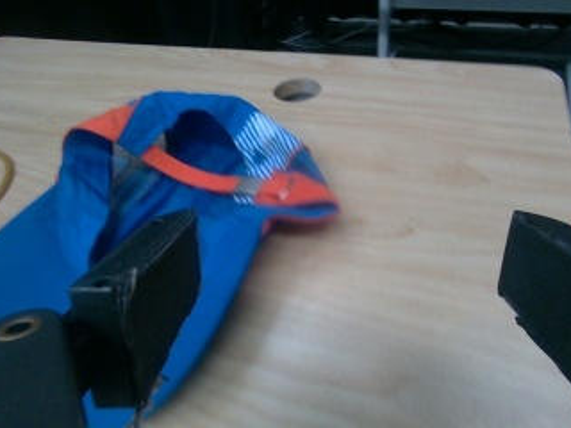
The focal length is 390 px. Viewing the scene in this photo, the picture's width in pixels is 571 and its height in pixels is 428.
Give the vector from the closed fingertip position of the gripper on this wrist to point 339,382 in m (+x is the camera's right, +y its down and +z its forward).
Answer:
(0.011, 0.077, 0.078)

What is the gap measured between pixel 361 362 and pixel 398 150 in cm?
18.0

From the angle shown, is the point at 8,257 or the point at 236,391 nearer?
the point at 236,391

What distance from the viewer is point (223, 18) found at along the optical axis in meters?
1.51

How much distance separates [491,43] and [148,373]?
2024mm

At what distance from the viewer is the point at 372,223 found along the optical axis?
0.26m

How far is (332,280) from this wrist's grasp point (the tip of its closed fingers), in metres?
0.13

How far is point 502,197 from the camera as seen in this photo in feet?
0.85

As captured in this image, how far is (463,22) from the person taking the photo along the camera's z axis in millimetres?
1816

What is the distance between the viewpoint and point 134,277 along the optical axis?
0.220 ft

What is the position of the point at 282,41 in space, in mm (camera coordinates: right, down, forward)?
(-11, -878, 1977)

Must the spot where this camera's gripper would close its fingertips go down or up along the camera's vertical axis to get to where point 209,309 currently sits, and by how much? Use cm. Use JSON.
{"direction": "down", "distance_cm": 4.2}

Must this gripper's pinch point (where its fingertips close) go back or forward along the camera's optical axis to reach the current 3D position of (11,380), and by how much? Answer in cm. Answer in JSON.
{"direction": "back", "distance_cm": 6.0}

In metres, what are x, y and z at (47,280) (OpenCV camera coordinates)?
(-0.140, 0.039, 0.237)

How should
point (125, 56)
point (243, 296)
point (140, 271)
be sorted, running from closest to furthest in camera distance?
point (140, 271), point (243, 296), point (125, 56)

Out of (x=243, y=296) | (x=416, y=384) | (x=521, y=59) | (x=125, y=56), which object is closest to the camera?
(x=416, y=384)

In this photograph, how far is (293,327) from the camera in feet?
0.70

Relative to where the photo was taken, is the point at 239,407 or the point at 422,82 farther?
the point at 422,82

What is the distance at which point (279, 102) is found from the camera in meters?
0.39

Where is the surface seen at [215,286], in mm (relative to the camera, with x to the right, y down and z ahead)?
(-37, 38, 207)

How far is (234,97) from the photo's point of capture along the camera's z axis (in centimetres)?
29.8

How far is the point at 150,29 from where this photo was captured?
1.48 meters

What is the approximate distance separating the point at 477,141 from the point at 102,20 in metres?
1.58

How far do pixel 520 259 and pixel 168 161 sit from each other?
0.26 m

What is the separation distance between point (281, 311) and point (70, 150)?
19.7cm

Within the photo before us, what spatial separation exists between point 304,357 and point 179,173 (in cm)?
16.5

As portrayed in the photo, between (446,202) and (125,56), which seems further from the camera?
(125,56)
